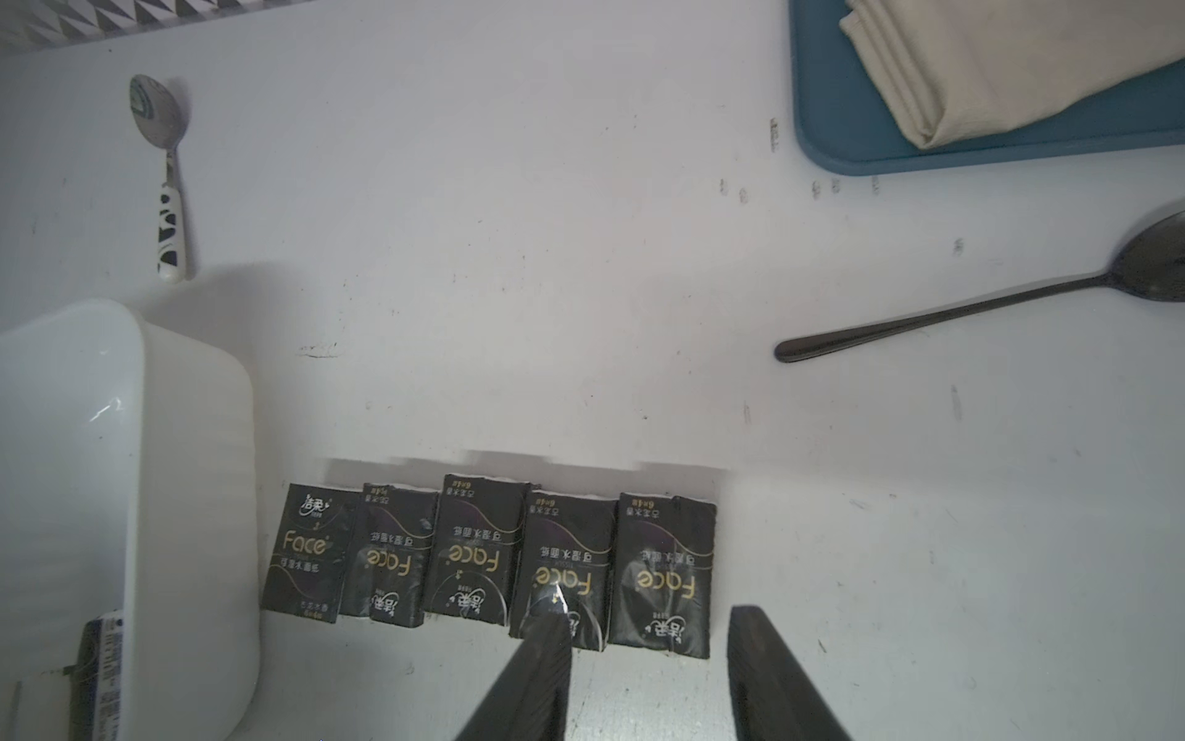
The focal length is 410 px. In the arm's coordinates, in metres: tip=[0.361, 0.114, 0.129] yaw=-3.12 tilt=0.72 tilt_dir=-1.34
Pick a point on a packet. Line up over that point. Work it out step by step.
Packet: pixel (664, 526)
Going straight down, the gripper lands at: (660, 560)
Error right in the picture: about 0.002 m
Error up in the picture: about 0.014 m
Picture right, in the arm's axes = (cos(yaw), sin(yaw)) = (cos(-3.12), sin(-3.12)) = (-1.000, -0.022)
Picture up, in the arm's axes = (-sin(yaw), cos(yaw)) = (0.022, -1.000)
Move = error right * picture right + error up * picture up = 0.002 * (-1.000, -0.022) + 0.014 * (0.022, -1.000) = (-0.002, -0.014) m
New position = tip + move = (0.361, 0.114) + (-0.002, -0.014) = (0.359, 0.100) m
Length of the move = sqrt((-0.002)^2 + (-0.014)^2) = 0.014 m
Lined up to begin with (within 0.02 m)? 0.014 < 0.02, so yes
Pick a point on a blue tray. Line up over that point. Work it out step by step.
Blue tray: pixel (849, 134)
Going straight down, the gripper lands at: (660, 560)
Error right in the picture: about 0.102 m
Error up in the picture: about 0.198 m
Picture right, in the arm's axes = (cos(yaw), sin(yaw)) = (cos(-3.12), sin(-3.12)) = (-1.000, -0.022)
Picture up, in the arm's axes = (-sin(yaw), cos(yaw)) = (0.022, -1.000)
Move = error right * picture right + error up * picture up = 0.102 * (-1.000, -0.022) + 0.198 * (0.022, -1.000) = (-0.098, -0.200) m
New position = tip + move = (0.361, 0.114) + (-0.098, -0.200) = (0.263, -0.086) m
Length of the move = sqrt((-0.098)^2 + (-0.200)^2) = 0.223 m
Lined up to begin with (within 0.02 m)? 0.223 >= 0.02, so no
